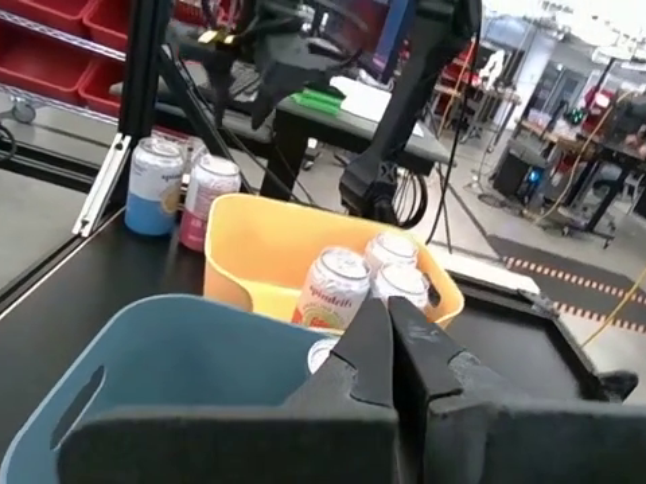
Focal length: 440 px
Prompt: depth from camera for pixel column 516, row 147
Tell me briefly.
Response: Relative to the camera, pixel column 516, row 147 sits at a depth of 4.883 meters.

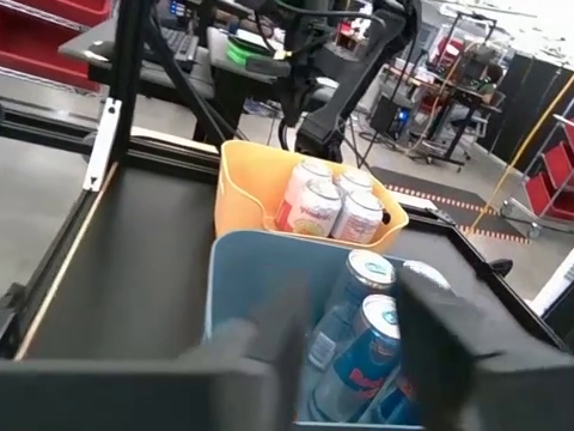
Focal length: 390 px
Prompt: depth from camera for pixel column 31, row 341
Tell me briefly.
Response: Relative to the camera, pixel column 31, row 341 sits at a depth of 0.362 meters.

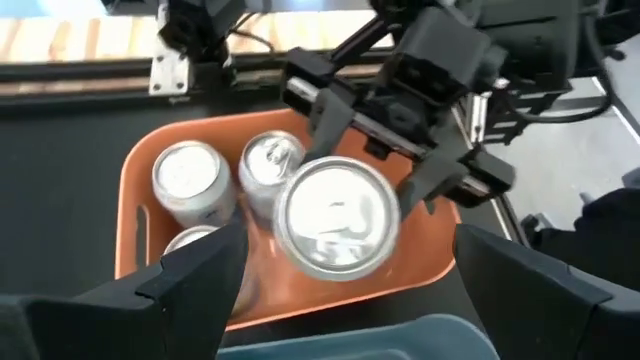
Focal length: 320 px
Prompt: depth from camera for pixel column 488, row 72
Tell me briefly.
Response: Relative to the camera, pixel column 488, row 72 sits at a depth of 0.186 meters.

